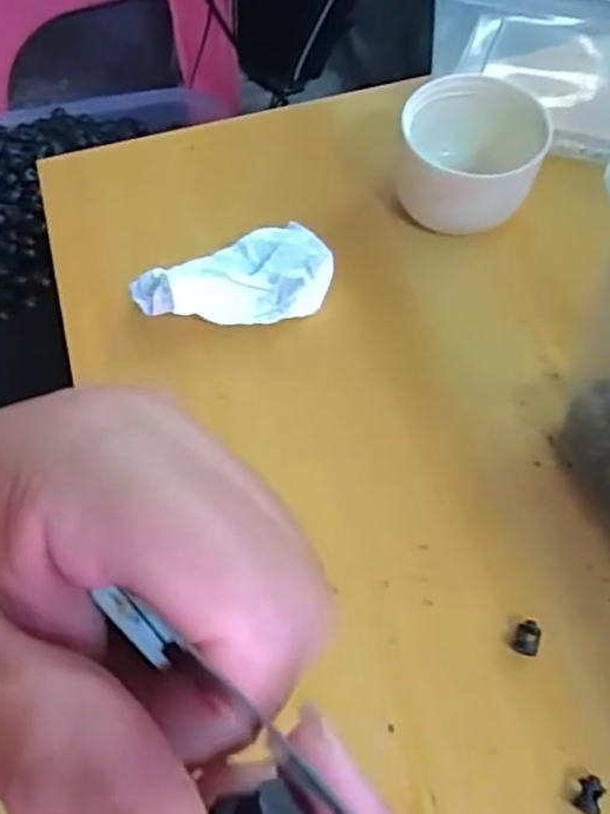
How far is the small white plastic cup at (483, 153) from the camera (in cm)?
37.1
